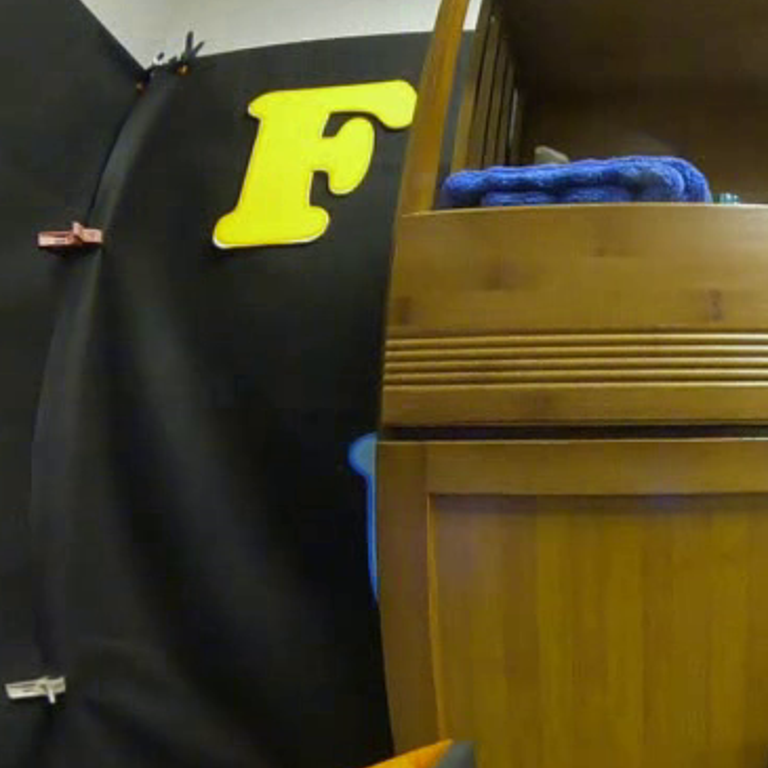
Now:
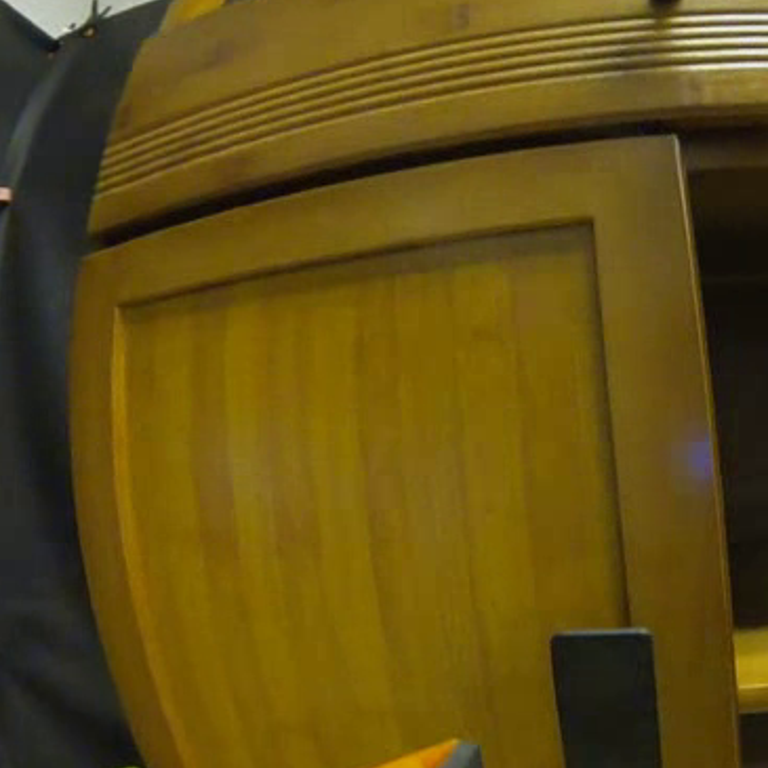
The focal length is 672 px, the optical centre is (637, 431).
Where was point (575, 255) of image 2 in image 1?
out of view
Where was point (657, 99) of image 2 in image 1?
out of view
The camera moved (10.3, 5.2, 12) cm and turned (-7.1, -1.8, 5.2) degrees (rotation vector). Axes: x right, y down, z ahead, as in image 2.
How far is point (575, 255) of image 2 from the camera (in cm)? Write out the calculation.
Same point in image 1: out of view, so can't triangulate
Depth ≈ 19.2 cm
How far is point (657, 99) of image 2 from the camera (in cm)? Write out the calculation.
Same point in image 1: out of view, so can't triangulate
Depth ≈ 18.5 cm
